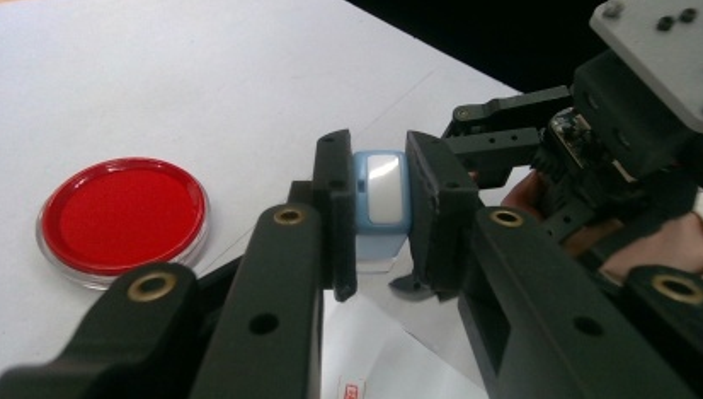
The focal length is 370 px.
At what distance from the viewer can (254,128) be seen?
0.280 metres

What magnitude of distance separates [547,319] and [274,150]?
0.784 ft

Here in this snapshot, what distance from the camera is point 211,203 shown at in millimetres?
227

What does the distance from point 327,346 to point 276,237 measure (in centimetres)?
13.5

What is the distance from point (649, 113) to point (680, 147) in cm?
1.7

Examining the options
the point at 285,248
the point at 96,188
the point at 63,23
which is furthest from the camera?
the point at 63,23

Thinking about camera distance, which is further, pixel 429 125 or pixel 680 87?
pixel 429 125

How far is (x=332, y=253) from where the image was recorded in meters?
0.089

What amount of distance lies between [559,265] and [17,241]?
23.6 cm

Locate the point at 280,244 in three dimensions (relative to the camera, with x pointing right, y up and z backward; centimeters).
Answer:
(-1.4, -0.9, -7.1)

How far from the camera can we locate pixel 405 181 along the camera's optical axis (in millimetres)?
104

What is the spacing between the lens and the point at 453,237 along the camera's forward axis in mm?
88

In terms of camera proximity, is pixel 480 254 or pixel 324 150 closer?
pixel 480 254

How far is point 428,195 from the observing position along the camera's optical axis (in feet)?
0.292

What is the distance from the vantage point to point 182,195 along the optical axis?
211 mm

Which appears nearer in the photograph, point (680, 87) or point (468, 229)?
point (468, 229)

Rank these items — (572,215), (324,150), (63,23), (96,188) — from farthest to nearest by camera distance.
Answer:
(63,23)
(96,188)
(572,215)
(324,150)

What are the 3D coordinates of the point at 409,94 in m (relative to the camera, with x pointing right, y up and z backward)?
(0.058, 0.104, -0.368)

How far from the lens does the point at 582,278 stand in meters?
0.062

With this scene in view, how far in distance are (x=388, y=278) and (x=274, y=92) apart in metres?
0.188

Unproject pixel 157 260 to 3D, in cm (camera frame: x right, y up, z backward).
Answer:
(-9.6, -3.0, -18.1)

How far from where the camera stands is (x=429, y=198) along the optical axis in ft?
0.289

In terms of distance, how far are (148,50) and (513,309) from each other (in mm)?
346
